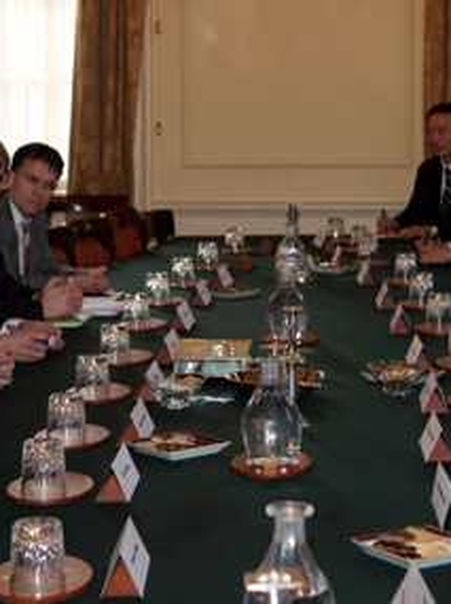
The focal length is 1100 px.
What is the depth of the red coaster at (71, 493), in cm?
212.1
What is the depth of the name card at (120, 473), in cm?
206.2
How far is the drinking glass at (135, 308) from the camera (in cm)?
396.9
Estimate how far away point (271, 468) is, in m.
2.248
